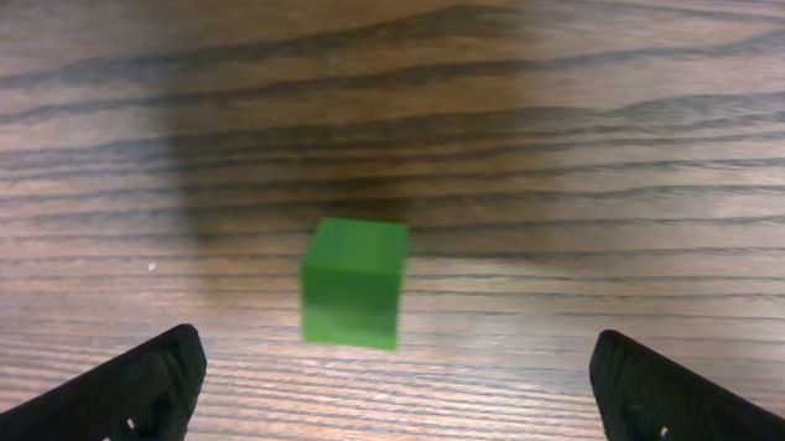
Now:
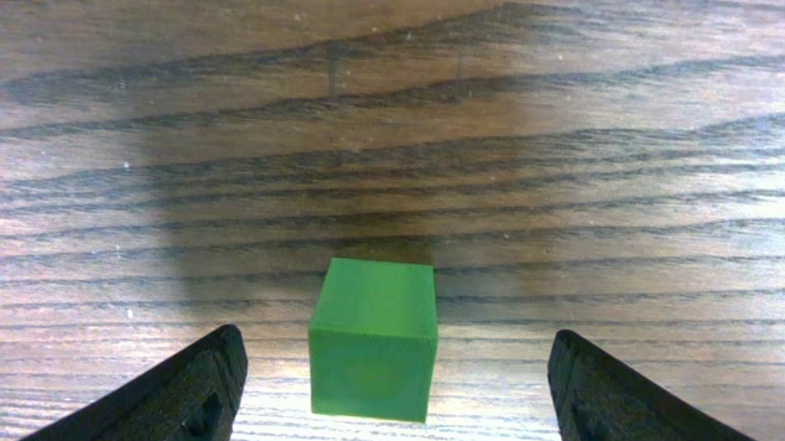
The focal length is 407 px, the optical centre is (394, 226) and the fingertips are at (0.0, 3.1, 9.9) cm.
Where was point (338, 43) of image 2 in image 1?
[326, 36]
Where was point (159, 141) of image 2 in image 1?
[181, 116]
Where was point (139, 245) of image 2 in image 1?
[162, 206]
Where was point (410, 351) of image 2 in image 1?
[380, 284]
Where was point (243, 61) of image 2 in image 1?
[249, 50]
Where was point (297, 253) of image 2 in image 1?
[294, 213]
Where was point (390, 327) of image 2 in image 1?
[365, 267]
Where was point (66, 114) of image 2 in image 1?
[106, 93]
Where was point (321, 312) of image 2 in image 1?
[310, 254]
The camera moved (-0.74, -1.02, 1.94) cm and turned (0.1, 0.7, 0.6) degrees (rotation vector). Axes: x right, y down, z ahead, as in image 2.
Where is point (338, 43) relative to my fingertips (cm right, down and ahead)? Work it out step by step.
In image 1: (326, 36)
Lens distortion: small
Corrected for the turn = (326, 36) rotated by (-0.1, -0.7, -0.6) degrees = (319, 37)
Parallax in x = 319 - 338 = -19 px
Pixels from centre = 319 - 394 = -75 px
Depth = (focal length · move right - pixels from centre · move ahead) / parallax = (407 · (-0.74) - (-75) · 1.94) / (-19) = (-301.18 - (-145.5)) / (-19) = -155.68 / (-19) = 8.2 cm
Right of the camera = (x - centre x) · depth / focal length = (338 - 394) · 8.2 / 407 = -1.1 cm
Down from the camera = (y - centre y) · depth / focal length = (43 - 226) · 8.2 / 407 = -3.7 cm
From the fingertips = (right, down, depth) - fingertips = (-1.1, -3.7, 8.2) - (0.0, 3.1, 9.9) = (-1.1, -6.8, -1.7) cm
Would closing now pinch that exact spot? no
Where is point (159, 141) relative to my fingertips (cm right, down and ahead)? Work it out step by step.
In image 1: (181, 116)
Lens distortion: small
Corrected for the turn = (181, 116) rotated by (-0.1, -0.7, -0.6) degrees = (174, 118)
Parallax in y = 118 - 141 = -23 px
Pixels from centre = 118 - 226 = -108 px
Depth = (focal length · move down - pixels from centre · move ahead) / parallax = (407 · (-1.02) - (-108) · 1.94) / (-23) = (-415.14 - (-209.52)) / (-23) = -205.62 / (-23) = 8.9 cm
Right of the camera = (x - centre x) · depth / focal length = (159 - 394) · 8.9 / 407 = -5.1 cm
Down from the camera = (y - centre y) · depth / focal length = (141 - 226) · 8.9 / 407 = -1.9 cm
From the fingertips = (right, down, depth) - fingertips = (-5.1, -1.9, 8.9) - (0.0, 3.1, 9.9) = (-5.1, -5.0, -1.0) cm
Would closing now pinch that exact spot? no
